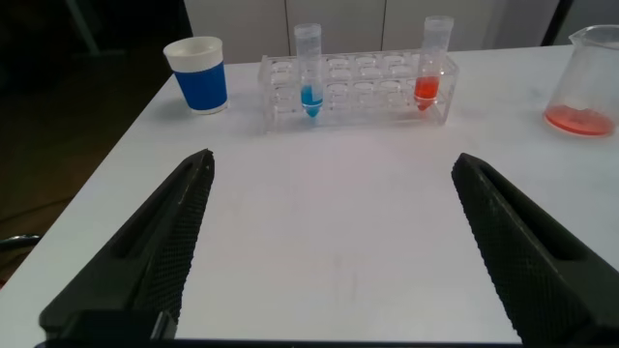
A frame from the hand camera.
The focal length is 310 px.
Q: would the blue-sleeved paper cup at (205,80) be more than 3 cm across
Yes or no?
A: yes
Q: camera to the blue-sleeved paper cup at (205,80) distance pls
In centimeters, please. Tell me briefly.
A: Along the camera's viewing axis, the blue-sleeved paper cup at (205,80) is 42.5 cm out.
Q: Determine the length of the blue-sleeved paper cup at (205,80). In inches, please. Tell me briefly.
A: The real-world length of the blue-sleeved paper cup at (205,80) comes to approximately 4.1 in.
